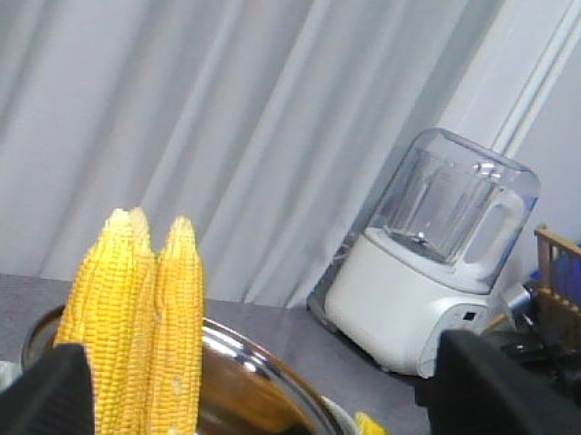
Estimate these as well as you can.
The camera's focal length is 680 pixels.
Q1. Distance from camera: which is greater, the spot at x=363, y=290 or the spot at x=199, y=137?
A1. the spot at x=363, y=290

Q2. Distance from camera: which is greater, the spot at x=459, y=236 or the spot at x=473, y=395?
A2. the spot at x=459, y=236

Q3. Distance from camera: which is greater, the spot at x=2, y=319 or the spot at x=54, y=351?
A3. the spot at x=2, y=319

Q4. Find the distance between the spot at x=389, y=85 and the camera. [cm]
A4. ~99.9 cm

